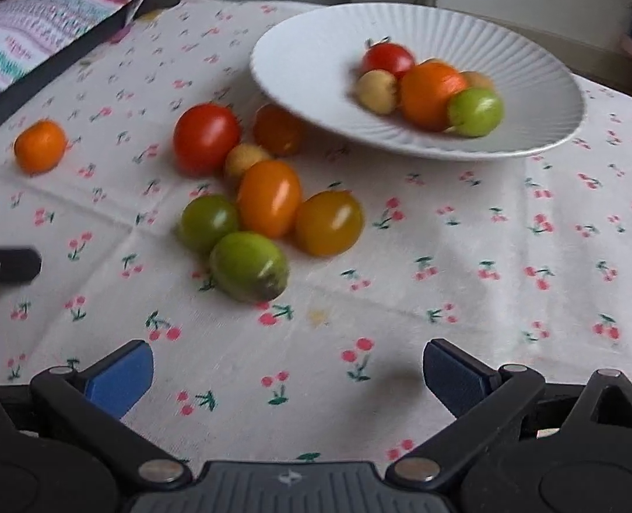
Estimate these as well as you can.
The distance between the camera and pixel 401,50 comes out to 10 in.
The range from the camera to pixel 322,455 is 6 in.
The picture puts pixel 38,269 at a depth of 7 in.
The distance between the lens and pixel 179,12 is 16 in.
The depth of pixel 580,41 minus the depth of pixel 188,16 comes out to 26 in.
Looking through the camera, pixel 132,108 is about 11 in away.
The Euclidean distance from pixel 179,12 to pixel 580,41 measures 49 in.
